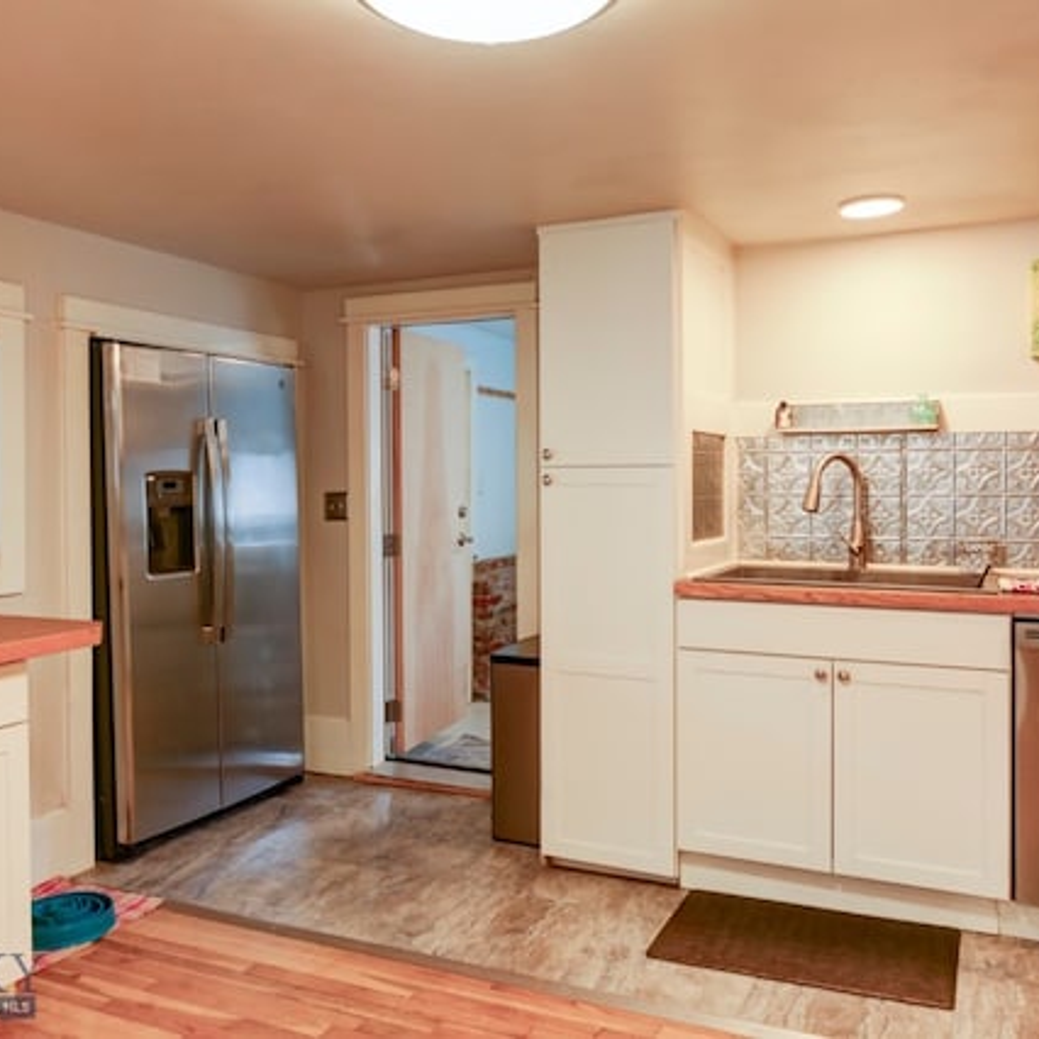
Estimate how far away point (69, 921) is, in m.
2.666
